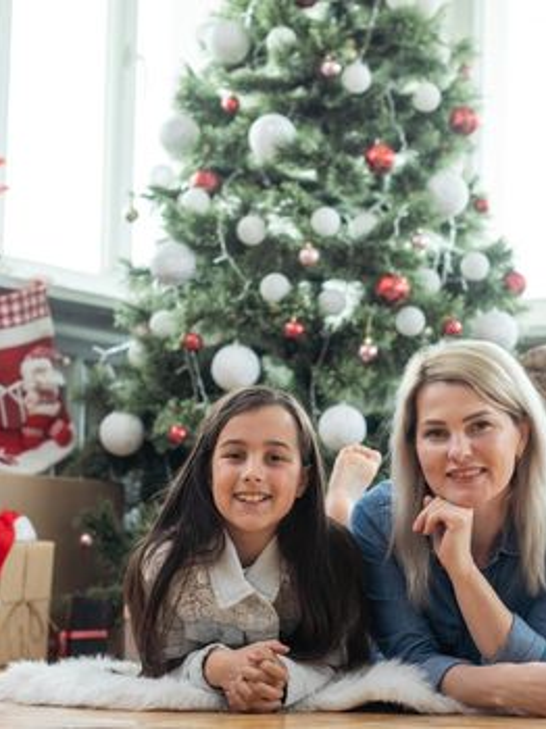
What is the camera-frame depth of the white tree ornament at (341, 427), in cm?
340.6
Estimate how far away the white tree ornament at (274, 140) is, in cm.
357.2
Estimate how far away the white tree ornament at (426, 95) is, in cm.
370.7
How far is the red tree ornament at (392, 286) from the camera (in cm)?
352.1
